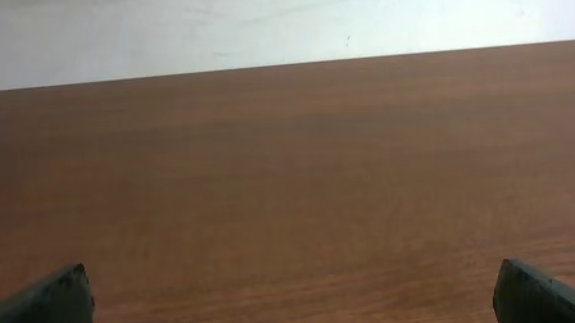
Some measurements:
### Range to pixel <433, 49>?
About 24.6 in.

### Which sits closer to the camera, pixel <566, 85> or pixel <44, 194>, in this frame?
Pixel <44, 194>.

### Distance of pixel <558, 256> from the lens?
About 12.1 in.

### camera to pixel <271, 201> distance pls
About 14.8 in.

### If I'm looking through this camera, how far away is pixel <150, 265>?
About 12.8 in.

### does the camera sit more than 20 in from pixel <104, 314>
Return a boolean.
False

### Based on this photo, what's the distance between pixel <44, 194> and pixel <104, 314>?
About 6.8 in.

